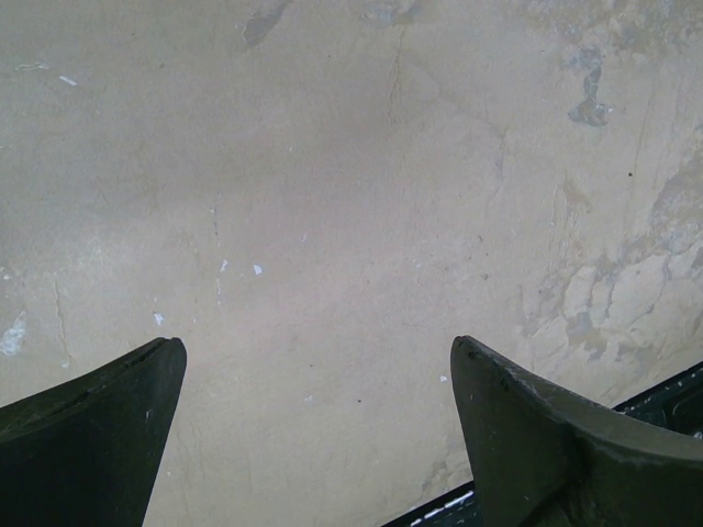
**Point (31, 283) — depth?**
11.1 inches.

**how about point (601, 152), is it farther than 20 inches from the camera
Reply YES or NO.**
NO.

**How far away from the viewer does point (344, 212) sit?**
12.7 inches.

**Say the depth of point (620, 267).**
15.2 inches.

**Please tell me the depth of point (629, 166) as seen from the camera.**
14.7 inches.

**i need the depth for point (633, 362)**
16.0 inches.

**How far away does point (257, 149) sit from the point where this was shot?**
11.9 inches.

